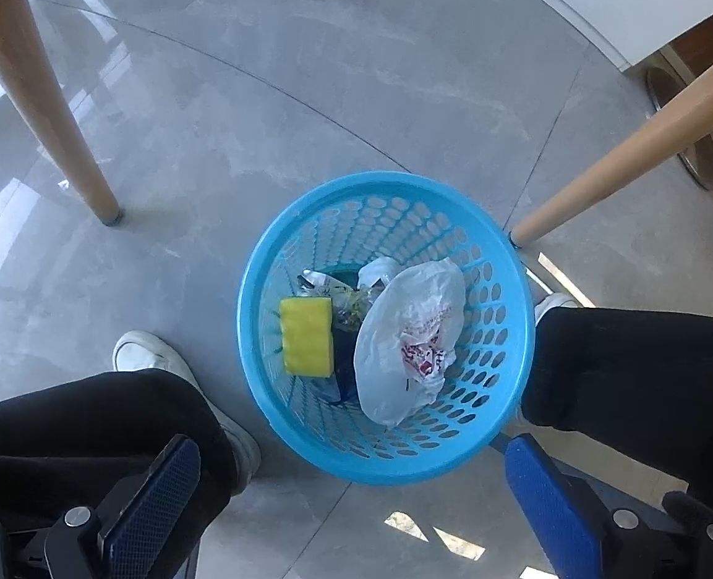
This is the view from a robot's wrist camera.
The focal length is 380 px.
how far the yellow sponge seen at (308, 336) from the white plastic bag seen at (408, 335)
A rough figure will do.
110 mm
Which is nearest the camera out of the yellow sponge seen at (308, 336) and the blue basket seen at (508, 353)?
the blue basket
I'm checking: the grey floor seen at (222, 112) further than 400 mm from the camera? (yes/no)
yes
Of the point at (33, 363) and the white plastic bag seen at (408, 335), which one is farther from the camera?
the point at (33, 363)
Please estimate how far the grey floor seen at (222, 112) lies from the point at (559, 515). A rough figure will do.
648 mm
